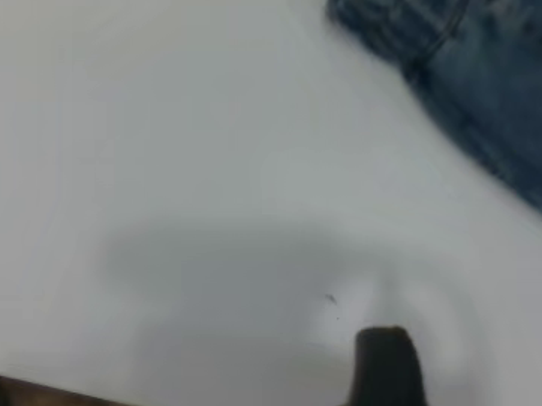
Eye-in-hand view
- distance camera to pixel (x=288, y=140): 0.370 m
- measured distance pixel (x=163, y=208) to pixel (x=288, y=140): 0.057 m
- pixel (x=405, y=122) depth from viewpoint: 0.375 m
- pixel (x=249, y=191) camera range: 0.365 m
- d(pixel (x=86, y=277), pixel (x=405, y=122)): 0.142 m
- pixel (x=5, y=72)–pixel (x=318, y=328) distance: 0.160 m
